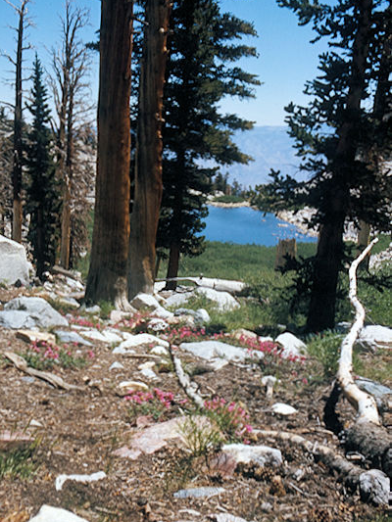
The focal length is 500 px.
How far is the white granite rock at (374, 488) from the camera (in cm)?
321.5
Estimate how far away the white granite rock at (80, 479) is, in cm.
326.8
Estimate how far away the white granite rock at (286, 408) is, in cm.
467.6
